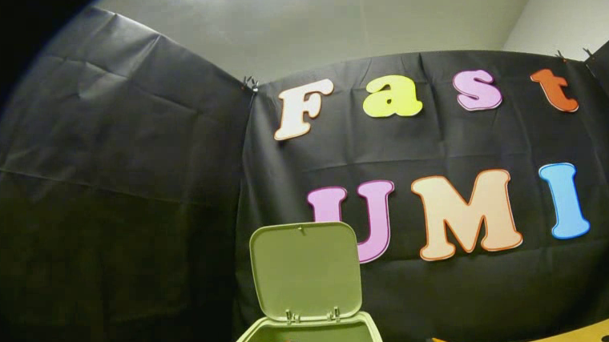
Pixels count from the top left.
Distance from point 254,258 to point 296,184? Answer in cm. Roughly 53.5cm.
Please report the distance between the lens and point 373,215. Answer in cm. Depth: 74.7cm.
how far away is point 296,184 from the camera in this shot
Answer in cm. It's 92.2cm away.
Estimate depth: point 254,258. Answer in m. 0.401m, roughly.
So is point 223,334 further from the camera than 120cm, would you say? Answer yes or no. no
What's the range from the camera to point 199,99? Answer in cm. Depth: 91.7cm.
